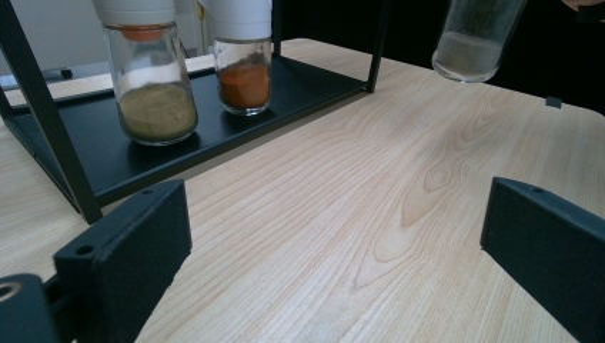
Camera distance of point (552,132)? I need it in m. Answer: About 0.414m.
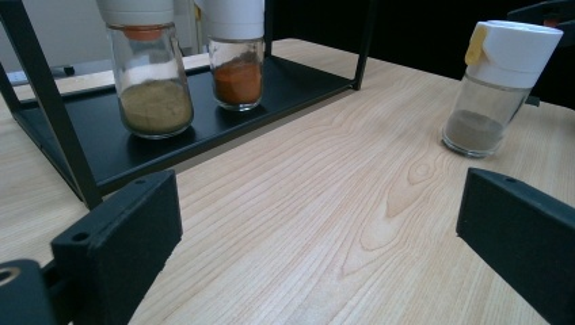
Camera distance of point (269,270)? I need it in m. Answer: About 0.186m.
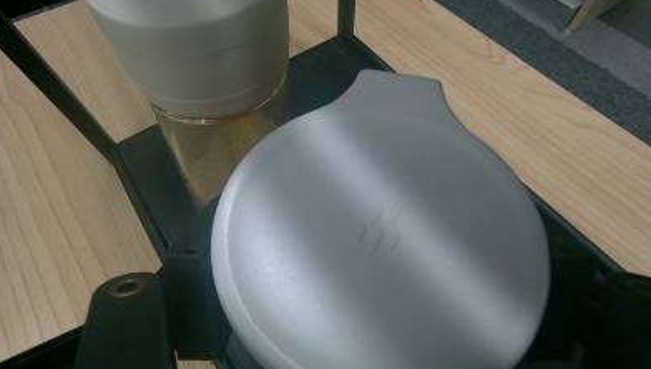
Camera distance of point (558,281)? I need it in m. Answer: About 0.075m.
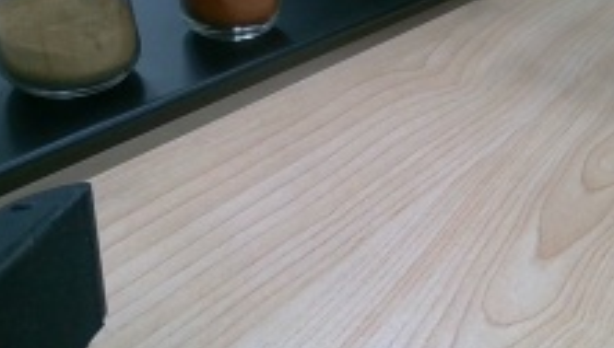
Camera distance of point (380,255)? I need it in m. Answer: About 0.230m.
